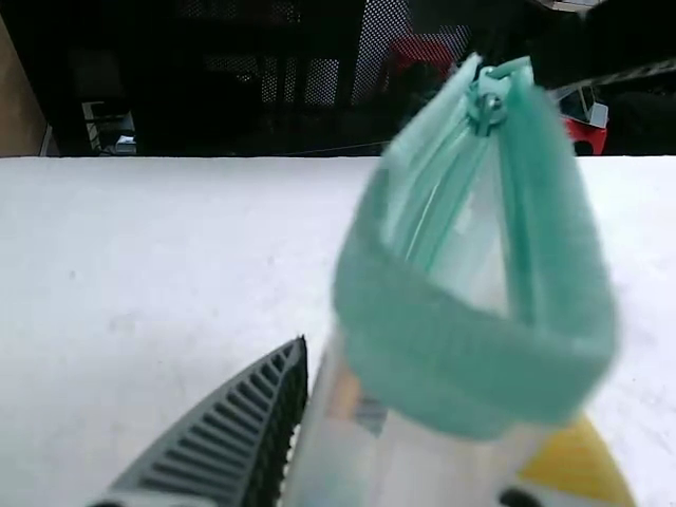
the spot at (183,256) distance from lens = 13.9 inches
the spot at (32,246) depth = 13.3 inches
measured depth of the spot at (287,172) = 18.0 inches
the spot at (237,41) z distance from camera = 20.8 inches
the spot at (244,327)-the spot at (79,164) closer to camera = the spot at (244,327)
estimated depth of the spot at (263,101) = 23.1 inches
